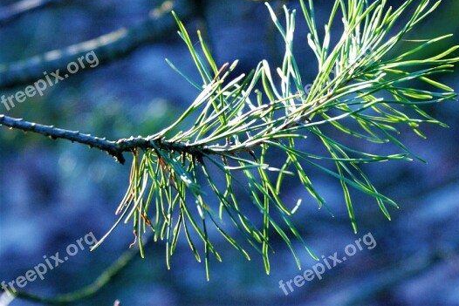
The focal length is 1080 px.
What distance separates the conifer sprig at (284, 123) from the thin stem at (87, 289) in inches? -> 8.5
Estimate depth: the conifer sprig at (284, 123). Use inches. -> 19.3
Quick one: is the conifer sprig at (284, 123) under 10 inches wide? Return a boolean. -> True
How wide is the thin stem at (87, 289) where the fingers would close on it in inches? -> 0.2
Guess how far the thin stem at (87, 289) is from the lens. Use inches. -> 25.0
